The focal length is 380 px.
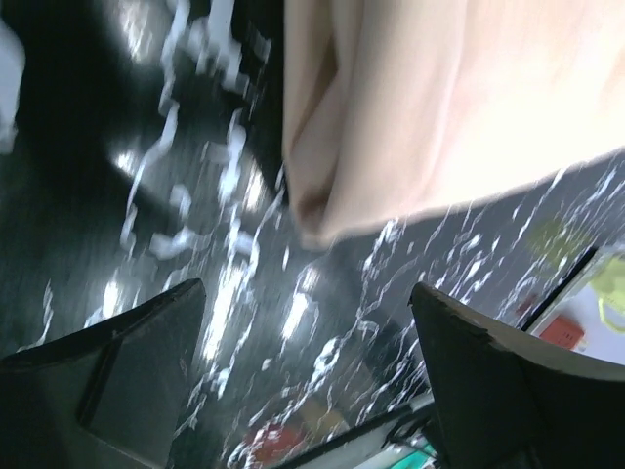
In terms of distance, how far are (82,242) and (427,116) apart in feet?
0.42

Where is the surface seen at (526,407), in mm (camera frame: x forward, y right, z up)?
(66, 37, -30)

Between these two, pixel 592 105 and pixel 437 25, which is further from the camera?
pixel 592 105

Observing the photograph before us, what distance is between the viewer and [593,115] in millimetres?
178

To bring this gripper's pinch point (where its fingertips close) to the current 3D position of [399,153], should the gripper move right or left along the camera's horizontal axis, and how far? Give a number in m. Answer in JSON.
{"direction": "right", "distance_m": 0.030}

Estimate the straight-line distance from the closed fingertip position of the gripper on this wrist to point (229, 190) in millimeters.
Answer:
51

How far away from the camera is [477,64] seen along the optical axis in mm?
118

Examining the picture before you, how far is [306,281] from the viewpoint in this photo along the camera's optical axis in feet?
0.73

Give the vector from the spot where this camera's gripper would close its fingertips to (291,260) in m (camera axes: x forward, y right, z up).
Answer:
(0.055, -0.010, 0.007)

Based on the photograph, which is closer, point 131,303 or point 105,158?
point 105,158

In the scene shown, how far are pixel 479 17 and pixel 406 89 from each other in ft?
0.10

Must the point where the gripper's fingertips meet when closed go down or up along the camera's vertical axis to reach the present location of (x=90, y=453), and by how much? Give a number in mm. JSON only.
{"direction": "down", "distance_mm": 24}

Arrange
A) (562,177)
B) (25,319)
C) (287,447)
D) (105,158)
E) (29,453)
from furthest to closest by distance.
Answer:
(287,447) → (562,177) → (25,319) → (105,158) → (29,453)

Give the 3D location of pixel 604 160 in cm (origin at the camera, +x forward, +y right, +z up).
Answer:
(35.8, 27.7, 7.3)

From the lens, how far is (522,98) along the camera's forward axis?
140mm

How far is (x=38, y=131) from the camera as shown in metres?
0.11

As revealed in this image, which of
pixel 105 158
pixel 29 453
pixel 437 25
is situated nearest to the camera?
pixel 29 453

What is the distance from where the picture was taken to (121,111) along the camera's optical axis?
0.384 feet

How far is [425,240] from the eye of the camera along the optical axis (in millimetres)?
270

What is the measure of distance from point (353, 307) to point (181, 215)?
158 millimetres

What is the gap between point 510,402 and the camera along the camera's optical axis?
0.235ft

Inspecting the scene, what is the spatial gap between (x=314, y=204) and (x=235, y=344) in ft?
0.36

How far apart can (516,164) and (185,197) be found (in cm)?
14.5

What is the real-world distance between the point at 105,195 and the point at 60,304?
5.1 centimetres

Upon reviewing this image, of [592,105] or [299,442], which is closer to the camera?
[592,105]

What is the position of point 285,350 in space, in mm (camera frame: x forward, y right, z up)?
(261, -19, -77)

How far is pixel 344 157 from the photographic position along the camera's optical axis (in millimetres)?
129
